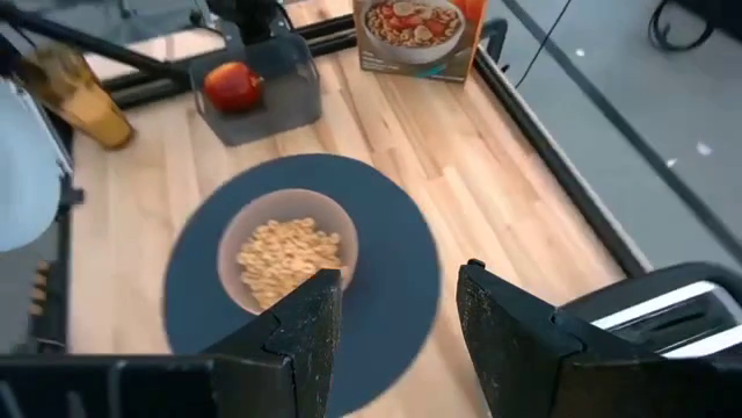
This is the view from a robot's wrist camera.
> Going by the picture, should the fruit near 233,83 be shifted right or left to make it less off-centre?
Right
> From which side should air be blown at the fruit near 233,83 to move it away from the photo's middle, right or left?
Right
